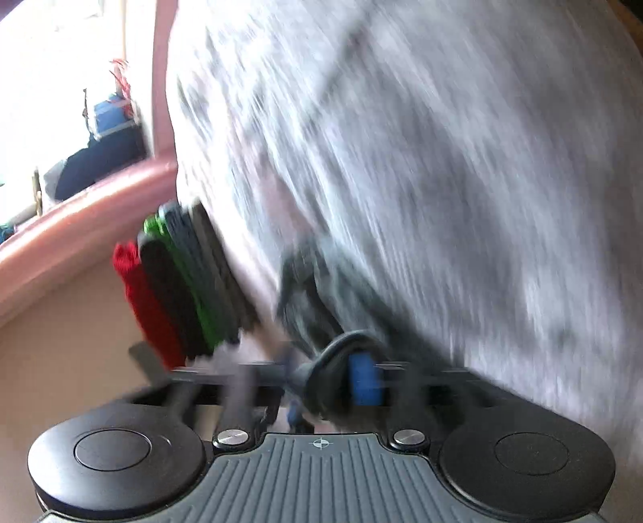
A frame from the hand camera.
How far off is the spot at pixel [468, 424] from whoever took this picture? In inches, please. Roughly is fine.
2 inches
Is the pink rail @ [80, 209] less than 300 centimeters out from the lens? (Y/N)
Y
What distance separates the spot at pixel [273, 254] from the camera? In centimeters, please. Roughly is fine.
30 centimeters
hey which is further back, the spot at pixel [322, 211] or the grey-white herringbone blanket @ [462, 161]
the spot at pixel [322, 211]
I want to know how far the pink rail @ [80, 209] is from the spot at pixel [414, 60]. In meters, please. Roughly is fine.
1.55 meters
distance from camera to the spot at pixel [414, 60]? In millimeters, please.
72 millimeters
